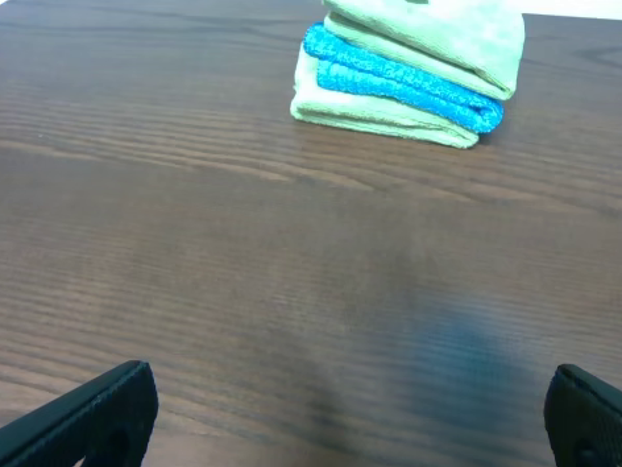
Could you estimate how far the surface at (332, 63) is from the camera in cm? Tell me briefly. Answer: About 33.0 cm.
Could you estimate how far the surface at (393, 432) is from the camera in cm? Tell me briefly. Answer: About 20.3 cm.
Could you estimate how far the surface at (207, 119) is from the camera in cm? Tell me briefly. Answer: About 39.2 cm.
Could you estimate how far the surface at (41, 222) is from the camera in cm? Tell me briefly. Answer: About 32.2 cm.
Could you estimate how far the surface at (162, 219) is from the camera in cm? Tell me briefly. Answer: About 31.3 cm.
